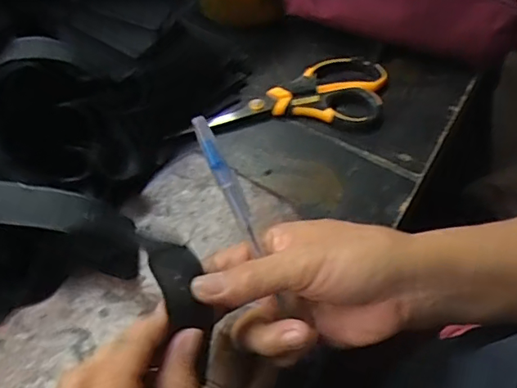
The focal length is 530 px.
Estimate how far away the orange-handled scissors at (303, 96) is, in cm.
46.2
